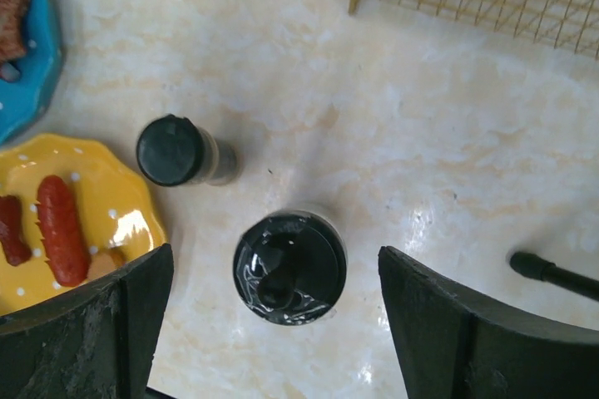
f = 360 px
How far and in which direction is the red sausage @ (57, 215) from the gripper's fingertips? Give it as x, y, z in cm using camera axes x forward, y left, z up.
(14.6, 18.3, 0.9)
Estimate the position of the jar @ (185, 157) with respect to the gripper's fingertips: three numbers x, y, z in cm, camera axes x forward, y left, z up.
(5.2, 5.2, 4.5)
